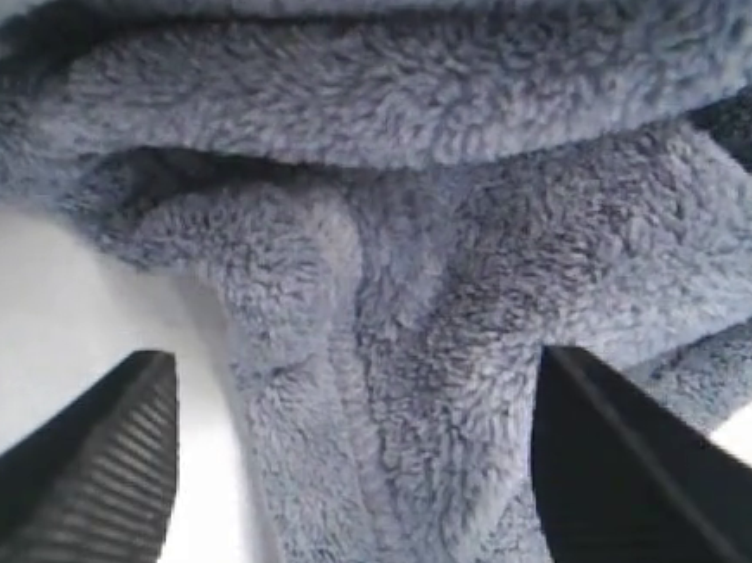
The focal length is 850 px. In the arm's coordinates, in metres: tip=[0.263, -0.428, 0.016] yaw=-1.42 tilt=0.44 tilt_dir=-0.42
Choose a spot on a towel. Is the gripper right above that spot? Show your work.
Towel: pixel (389, 358)
Where the gripper would land: (318, 399)
Gap right in the image ≈ 0.012 m
Gap up in the image ≈ 0.007 m
Image right, in the arm's axes = (cos(yaw), sin(yaw)) = (cos(-1.42), sin(-1.42)) = (0.150, -0.989)
Image up, in the arm's axes = (-sin(yaw), cos(yaw)) = (0.989, 0.150)
Move = gap right × image right + gap up × image up = 0.012 × (0.150, -0.989) + 0.007 × (0.989, 0.150) = (0.009, -0.011) m
Target = tip + move = (0.263, -0.428) + (0.009, -0.011) = (0.272, -0.439) m
Length of the move = √(0.009² + (-0.011)²) = 0.014 m
Lined up (within 0.02 m)? 0.014 < 0.02, so yes
